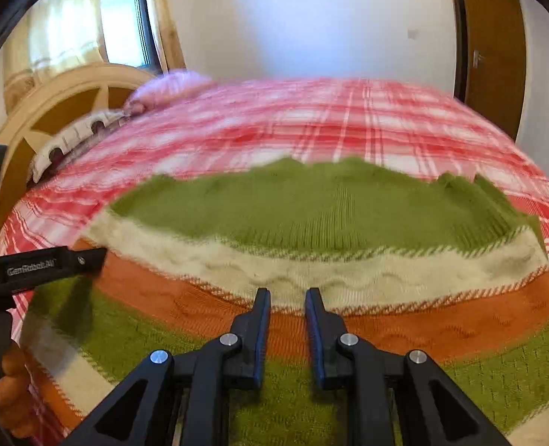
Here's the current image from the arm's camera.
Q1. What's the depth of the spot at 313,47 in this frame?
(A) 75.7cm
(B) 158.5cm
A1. B

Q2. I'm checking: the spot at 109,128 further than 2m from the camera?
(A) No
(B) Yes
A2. A

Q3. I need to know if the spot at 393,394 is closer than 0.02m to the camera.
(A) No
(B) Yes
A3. A

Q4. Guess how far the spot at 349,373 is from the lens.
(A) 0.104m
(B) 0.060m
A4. B

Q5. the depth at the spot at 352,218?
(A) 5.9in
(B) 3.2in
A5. A

